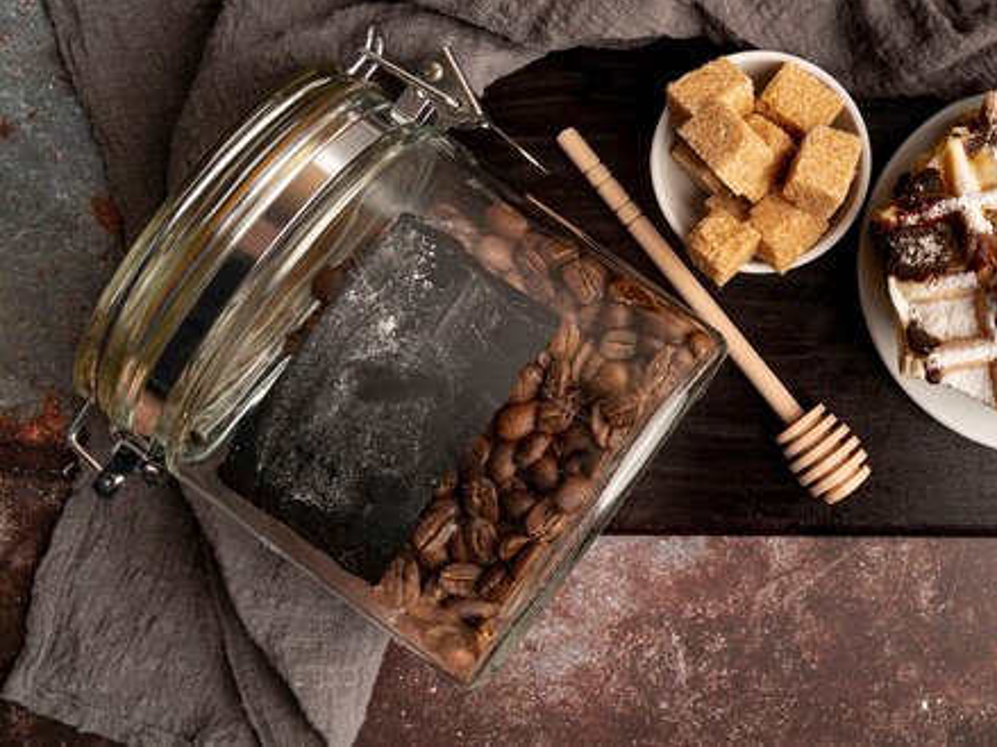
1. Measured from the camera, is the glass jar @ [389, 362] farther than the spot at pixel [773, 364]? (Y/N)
N.
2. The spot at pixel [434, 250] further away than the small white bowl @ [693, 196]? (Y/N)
N.
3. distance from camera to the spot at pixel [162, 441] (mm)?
Roughly 506 mm.
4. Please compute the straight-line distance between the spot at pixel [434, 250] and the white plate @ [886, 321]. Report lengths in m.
Roughly 0.168 m.
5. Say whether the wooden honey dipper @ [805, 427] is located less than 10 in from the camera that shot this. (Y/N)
N.
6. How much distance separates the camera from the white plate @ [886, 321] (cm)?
Roughly 58.9 cm.
